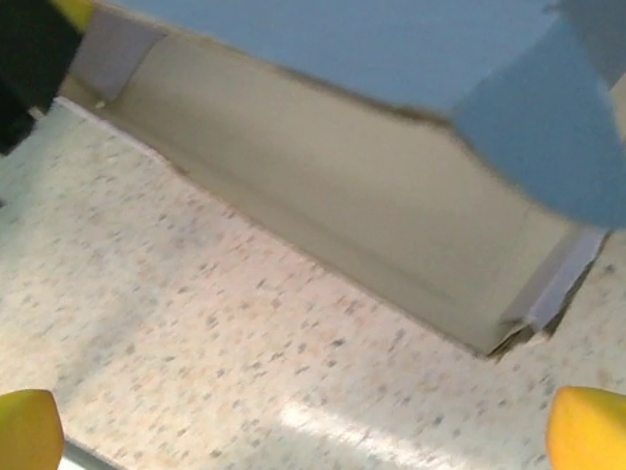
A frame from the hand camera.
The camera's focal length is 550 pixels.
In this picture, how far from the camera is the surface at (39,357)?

32.9 cm.

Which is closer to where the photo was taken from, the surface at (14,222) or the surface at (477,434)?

The surface at (477,434).

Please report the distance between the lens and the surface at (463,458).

19.9 cm.

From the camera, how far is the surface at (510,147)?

6.7 cm.

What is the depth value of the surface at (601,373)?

17.8 cm.

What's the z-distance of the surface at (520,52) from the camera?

7.0 cm.

